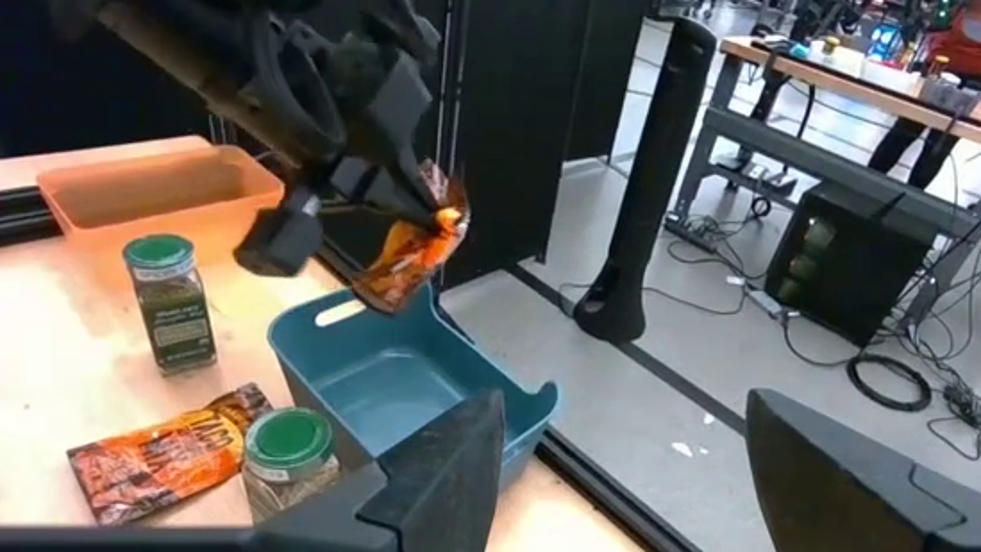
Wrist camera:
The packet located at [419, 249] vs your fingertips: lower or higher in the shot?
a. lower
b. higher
b
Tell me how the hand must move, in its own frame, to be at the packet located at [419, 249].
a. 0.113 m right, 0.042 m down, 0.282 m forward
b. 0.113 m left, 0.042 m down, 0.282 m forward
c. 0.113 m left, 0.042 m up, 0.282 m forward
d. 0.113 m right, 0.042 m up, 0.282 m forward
b
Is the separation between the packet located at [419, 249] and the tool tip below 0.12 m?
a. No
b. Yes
a
